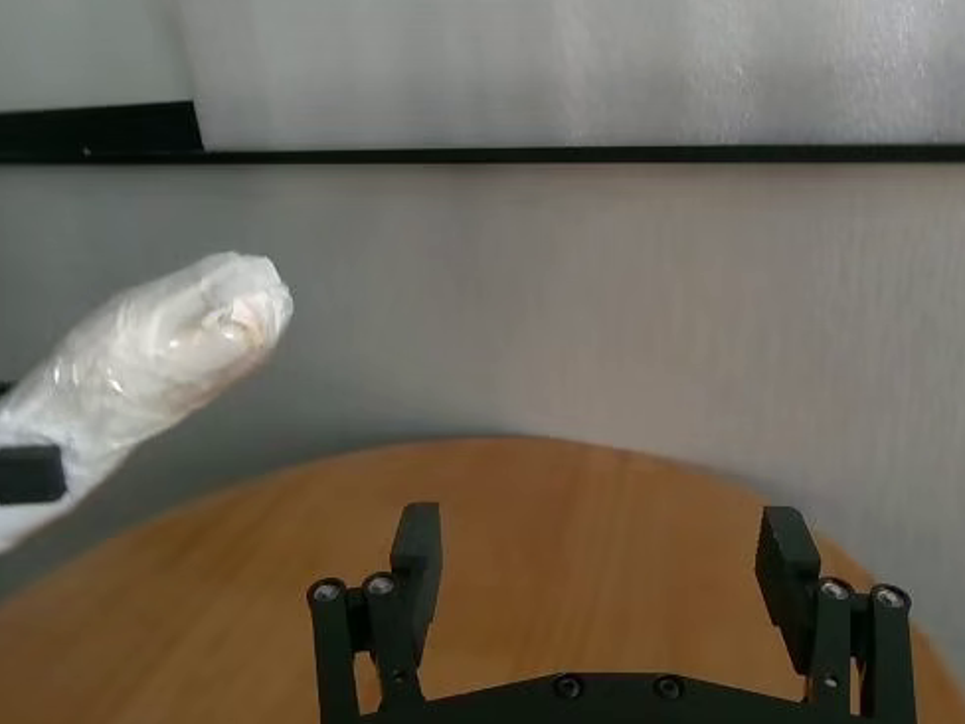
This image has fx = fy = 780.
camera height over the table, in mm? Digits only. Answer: 322
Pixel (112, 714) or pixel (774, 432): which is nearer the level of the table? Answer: pixel (112, 714)
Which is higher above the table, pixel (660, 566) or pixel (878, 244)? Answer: pixel (878, 244)
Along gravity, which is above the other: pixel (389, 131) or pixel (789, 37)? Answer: pixel (789, 37)
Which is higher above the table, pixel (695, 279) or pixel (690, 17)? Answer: pixel (690, 17)
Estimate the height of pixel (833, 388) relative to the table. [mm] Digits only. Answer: 77
